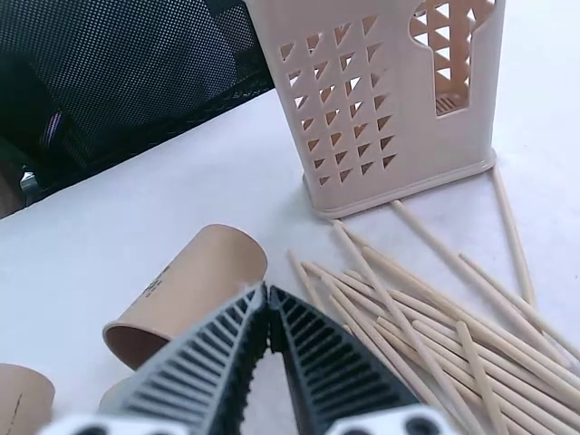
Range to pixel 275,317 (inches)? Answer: Maybe 4.7 inches.
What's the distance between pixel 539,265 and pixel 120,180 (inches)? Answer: About 14.9 inches apart.
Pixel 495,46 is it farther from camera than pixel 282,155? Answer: No.
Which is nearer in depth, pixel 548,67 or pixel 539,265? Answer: The nearer one is pixel 539,265.
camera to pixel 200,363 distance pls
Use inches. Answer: Roughly 3.7 inches from the viewpoint.
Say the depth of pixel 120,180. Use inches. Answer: That's 16.7 inches.
